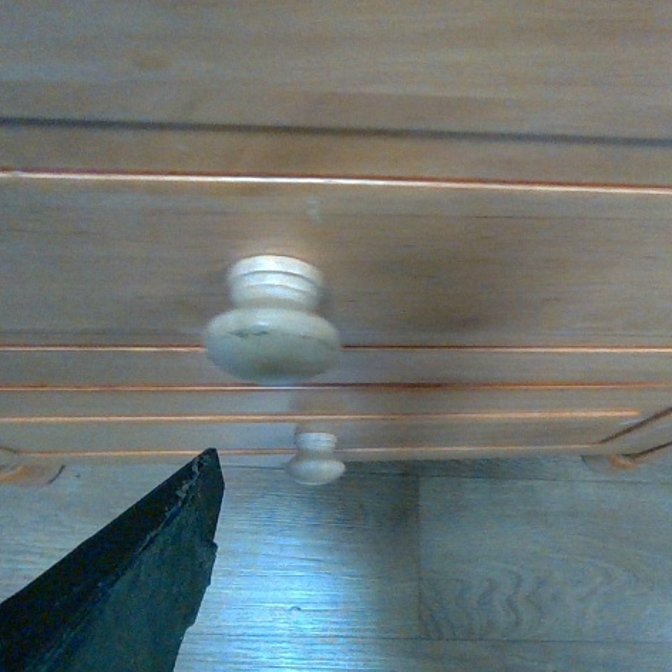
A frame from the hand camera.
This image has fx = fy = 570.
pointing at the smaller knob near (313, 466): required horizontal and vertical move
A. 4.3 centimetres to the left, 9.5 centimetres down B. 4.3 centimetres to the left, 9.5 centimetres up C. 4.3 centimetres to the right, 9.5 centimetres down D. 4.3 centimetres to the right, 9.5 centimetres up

A. 4.3 centimetres to the left, 9.5 centimetres down

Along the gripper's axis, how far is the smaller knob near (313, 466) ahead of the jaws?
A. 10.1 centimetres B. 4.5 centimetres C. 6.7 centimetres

A. 10.1 centimetres

